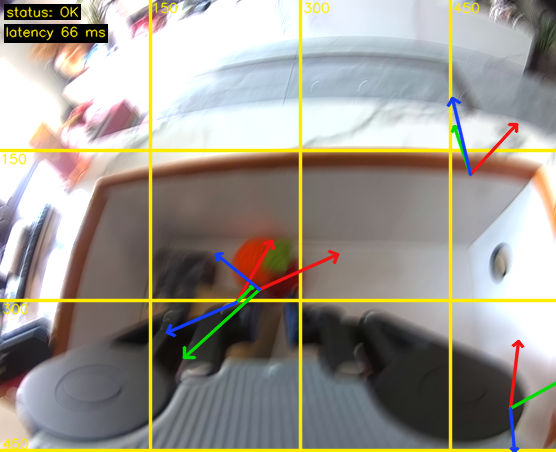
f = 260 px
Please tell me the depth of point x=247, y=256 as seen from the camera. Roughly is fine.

188 mm.

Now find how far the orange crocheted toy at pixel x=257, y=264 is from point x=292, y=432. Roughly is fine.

146 mm.

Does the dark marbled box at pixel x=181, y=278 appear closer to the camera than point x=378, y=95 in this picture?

Yes.

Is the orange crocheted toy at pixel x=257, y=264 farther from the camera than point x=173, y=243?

No.

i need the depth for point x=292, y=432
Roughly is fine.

37 mm.

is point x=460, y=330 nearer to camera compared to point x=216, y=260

Yes.

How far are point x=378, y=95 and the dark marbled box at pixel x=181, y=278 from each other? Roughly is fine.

966 mm.

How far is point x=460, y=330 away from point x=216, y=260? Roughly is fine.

222 mm.

